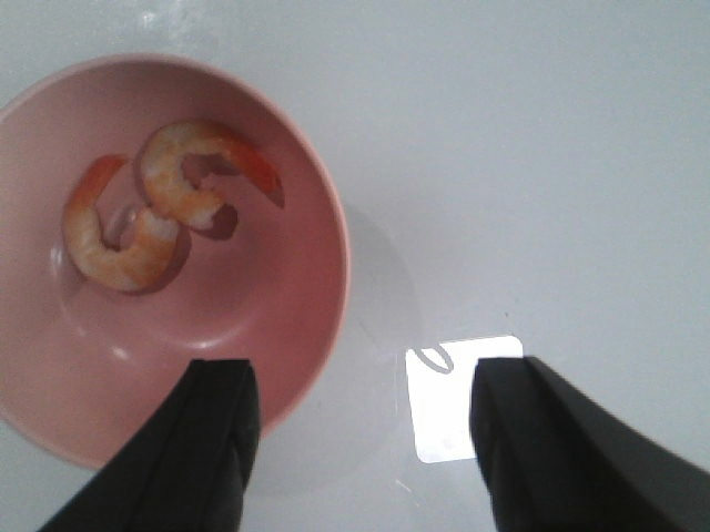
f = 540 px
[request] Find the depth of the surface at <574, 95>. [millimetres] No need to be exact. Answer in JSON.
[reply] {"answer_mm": 244}
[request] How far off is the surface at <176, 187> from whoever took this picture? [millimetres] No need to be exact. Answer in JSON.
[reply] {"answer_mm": 226}
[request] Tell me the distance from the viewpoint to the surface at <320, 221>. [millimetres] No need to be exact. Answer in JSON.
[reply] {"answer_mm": 199}
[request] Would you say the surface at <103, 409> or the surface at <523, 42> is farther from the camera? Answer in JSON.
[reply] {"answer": "surface at <523, 42>"}
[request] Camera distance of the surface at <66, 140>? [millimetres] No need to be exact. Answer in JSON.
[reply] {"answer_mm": 203}
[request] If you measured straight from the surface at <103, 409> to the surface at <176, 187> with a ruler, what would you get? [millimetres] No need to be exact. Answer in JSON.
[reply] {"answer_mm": 89}
